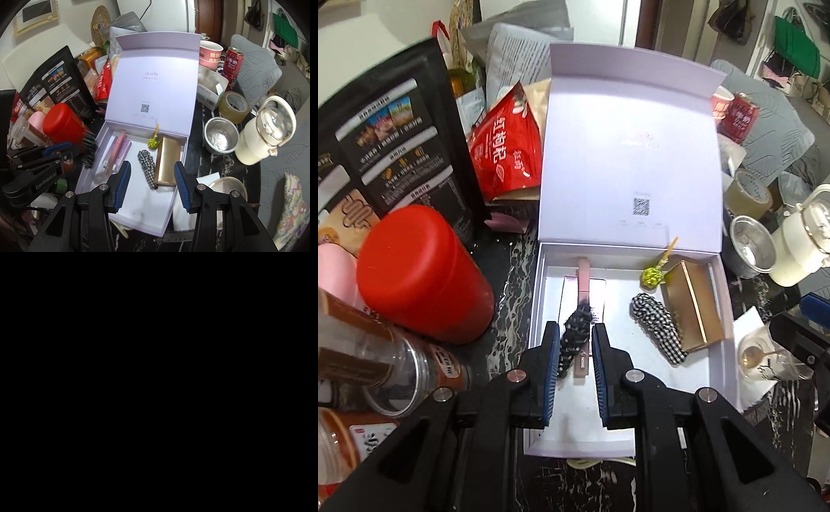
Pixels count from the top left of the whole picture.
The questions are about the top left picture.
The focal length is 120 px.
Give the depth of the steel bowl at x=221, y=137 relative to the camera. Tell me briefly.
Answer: The camera is separated from the steel bowl at x=221, y=137 by 0.290 m.
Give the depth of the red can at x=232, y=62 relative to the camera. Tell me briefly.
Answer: The camera is separated from the red can at x=232, y=62 by 0.268 m.
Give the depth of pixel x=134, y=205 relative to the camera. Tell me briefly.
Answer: The camera is separated from pixel x=134, y=205 by 0.240 m.
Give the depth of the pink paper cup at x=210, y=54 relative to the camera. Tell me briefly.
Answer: The camera is separated from the pink paper cup at x=210, y=54 by 0.258 m.
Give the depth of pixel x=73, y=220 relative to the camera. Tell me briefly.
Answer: The camera is separated from pixel x=73, y=220 by 0.045 m.
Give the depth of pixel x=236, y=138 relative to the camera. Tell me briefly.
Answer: The camera is separated from pixel x=236, y=138 by 0.240 m.
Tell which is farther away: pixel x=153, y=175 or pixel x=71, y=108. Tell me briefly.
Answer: Of the pair pixel x=153, y=175 and pixel x=71, y=108, the one farther out is pixel x=71, y=108.
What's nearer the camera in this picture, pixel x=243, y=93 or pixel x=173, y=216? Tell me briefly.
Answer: For pixel x=243, y=93 versus pixel x=173, y=216, closer to the camera is pixel x=173, y=216.
